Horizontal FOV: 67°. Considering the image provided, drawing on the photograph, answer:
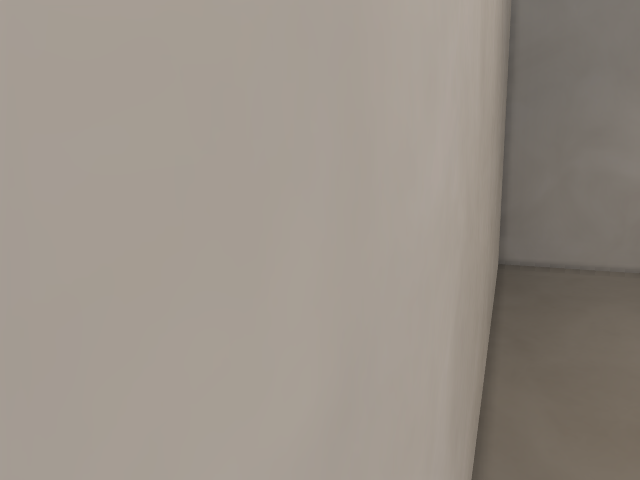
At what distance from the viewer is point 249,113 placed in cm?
11.0

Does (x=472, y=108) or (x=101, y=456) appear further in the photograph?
(x=472, y=108)

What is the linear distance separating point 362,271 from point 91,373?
0.139 meters

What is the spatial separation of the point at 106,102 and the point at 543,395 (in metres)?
1.608

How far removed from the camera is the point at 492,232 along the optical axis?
5.116ft

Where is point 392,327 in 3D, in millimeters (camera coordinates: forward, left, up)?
(260, -39, -47)

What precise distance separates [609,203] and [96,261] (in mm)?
2663

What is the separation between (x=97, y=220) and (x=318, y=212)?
3.43 inches

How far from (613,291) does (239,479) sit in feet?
8.008

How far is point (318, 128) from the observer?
0.148m

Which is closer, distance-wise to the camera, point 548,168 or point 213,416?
point 213,416

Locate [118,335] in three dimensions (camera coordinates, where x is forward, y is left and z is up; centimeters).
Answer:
(7.6, 3.2, -1.5)

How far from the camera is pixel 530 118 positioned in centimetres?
234.4

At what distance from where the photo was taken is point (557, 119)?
2303mm

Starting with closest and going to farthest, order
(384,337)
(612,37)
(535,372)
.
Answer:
(384,337), (535,372), (612,37)

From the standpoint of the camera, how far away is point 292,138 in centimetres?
13.1

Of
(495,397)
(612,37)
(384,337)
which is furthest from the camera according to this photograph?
(612,37)

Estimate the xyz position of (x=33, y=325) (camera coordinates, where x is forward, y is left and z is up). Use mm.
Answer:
(62, 37, -11)

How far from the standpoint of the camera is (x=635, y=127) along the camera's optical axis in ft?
7.208

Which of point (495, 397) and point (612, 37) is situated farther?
point (612, 37)

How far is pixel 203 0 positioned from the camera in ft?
0.301

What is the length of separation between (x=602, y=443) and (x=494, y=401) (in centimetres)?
28.5

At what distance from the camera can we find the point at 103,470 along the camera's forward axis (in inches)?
2.94
